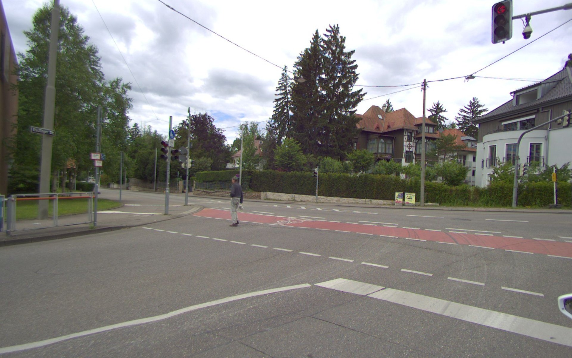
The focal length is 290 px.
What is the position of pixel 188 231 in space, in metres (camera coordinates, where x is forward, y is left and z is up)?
(8.65, 2.94, -1.42)

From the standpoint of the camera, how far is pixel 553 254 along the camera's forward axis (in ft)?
20.2

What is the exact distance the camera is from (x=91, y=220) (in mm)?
9316

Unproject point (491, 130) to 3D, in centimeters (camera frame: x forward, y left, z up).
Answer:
(3272, -2268, 545)

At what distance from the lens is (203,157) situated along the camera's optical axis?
52.5 m

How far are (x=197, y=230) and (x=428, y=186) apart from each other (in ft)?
72.3

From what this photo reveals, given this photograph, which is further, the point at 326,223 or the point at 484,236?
the point at 326,223

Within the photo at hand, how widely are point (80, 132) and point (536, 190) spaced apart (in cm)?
3304

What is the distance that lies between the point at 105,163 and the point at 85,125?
2.60m

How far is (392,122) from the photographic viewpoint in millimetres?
53601

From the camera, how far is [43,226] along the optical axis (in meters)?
8.67

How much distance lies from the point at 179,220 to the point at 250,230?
12.0 feet

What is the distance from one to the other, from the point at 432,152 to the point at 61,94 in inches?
1752

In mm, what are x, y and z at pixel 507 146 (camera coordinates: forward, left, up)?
(31542, -23540, 3573)

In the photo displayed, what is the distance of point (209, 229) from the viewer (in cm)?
907

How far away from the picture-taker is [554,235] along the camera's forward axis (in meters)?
8.33

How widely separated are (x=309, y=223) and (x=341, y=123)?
32.8 meters

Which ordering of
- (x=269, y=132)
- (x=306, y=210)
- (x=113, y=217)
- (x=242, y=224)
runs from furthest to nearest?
(x=269, y=132)
(x=306, y=210)
(x=113, y=217)
(x=242, y=224)

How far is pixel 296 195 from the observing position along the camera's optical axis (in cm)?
3069

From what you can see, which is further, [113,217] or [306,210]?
[306,210]

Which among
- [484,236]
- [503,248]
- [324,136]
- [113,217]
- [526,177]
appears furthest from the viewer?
[324,136]

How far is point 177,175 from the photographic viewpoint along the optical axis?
5223 centimetres

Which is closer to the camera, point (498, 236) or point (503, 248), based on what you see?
point (503, 248)
